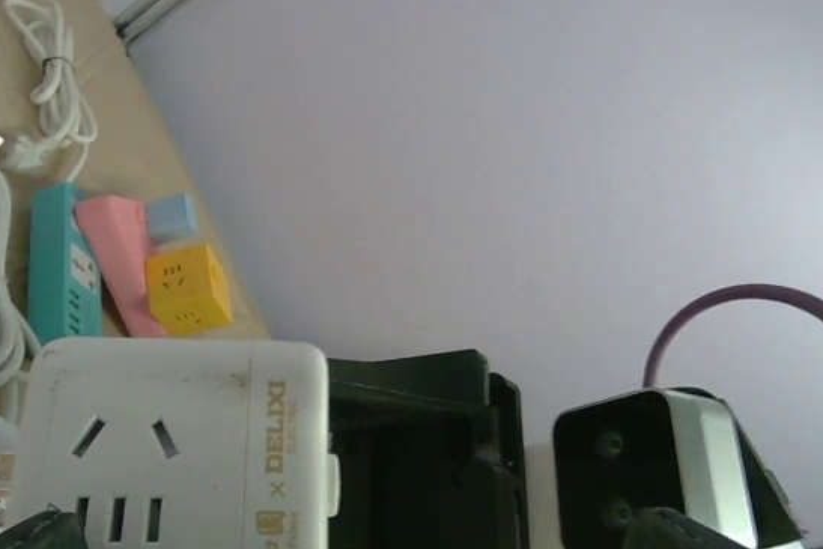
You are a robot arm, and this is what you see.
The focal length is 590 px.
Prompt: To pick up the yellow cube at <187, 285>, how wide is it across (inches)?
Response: 2.9

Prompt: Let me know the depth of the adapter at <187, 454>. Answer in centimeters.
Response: 11.0

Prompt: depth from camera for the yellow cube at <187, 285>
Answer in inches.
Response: 20.1

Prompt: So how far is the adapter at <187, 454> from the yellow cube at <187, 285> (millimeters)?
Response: 421

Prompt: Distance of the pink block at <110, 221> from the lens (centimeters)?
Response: 48.9

